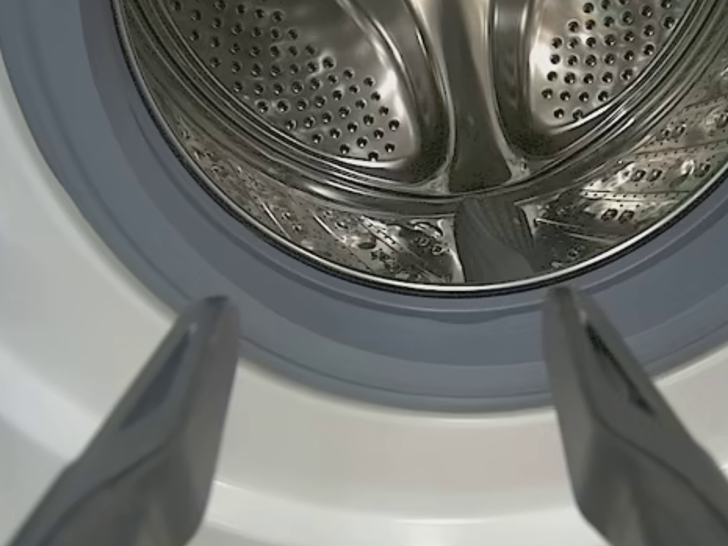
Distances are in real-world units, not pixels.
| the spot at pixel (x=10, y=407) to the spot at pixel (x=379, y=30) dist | 36.9 centimetres |
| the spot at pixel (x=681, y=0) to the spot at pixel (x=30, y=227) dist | 45.1 centimetres |
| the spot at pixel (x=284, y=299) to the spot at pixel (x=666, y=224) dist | 17.7 centimetres |
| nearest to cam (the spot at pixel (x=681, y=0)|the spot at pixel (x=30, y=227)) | the spot at pixel (x=30, y=227) |
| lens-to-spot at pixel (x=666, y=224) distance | 34.6 centimetres |
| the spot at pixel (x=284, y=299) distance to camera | 32.1 centimetres |
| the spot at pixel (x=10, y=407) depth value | 31.6 centimetres |
